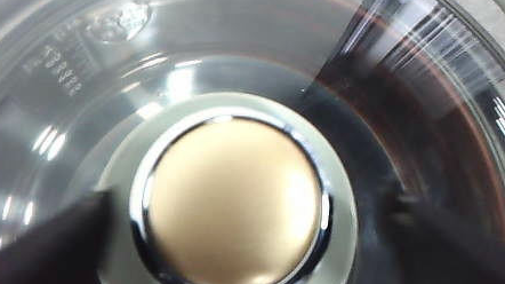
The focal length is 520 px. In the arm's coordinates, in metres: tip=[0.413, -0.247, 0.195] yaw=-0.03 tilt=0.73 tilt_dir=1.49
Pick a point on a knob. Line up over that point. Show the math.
Knob: at (231, 205)
Going straight down, the gripper lands at: (248, 201)
Offset right in the picture ≈ -0.004 m
Offset up in the picture ≈ -0.002 m
Picture right, in the arm's axes = (cos(yaw), sin(yaw)) = (cos(-0.03), sin(-0.03)) = (1.000, -0.030)
Picture up, in the arm's axes = (-sin(yaw), cos(yaw)) = (0.030, 1.000)
Move = offset right × picture right + offset up × picture up = -0.004 × (1.000, -0.030) + (-0.002) × (0.030, 1.000) = (-0.004, -0.002) m
Target = tip + move = (0.413, -0.247) + (-0.004, -0.002) = (0.409, -0.249) m
Length of the move = √((-0.004)² + (-0.002)²) = 0.004 m
Lined up to begin with (within 0.02 m)? 0.004 < 0.02, so yes
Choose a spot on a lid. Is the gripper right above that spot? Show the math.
Lid: at (216, 28)
Going straight down, the gripper lands at: (248, 201)
Offset right in the picture ≈ -0.011 m
Offset up in the picture ≈ 0.084 m
Picture right, in the arm's axes = (cos(yaw), sin(yaw)) = (cos(-0.03), sin(-0.03)) = (1.000, -0.030)
Picture up, in the arm's axes = (-sin(yaw), cos(yaw)) = (0.030, 1.000)
Move = offset right × picture right + offset up × picture up = -0.011 × (1.000, -0.030) + 0.084 × (0.030, 1.000) = (-0.008, 0.084) m
Target = tip + move = (0.413, -0.247) + (-0.008, 0.084) = (0.405, -0.163) m
Length of the move = √((-0.008)² + 0.084²) = 0.084 m
Lined up (within 0.02 m)? 0.084 ≥ 0.02, so no
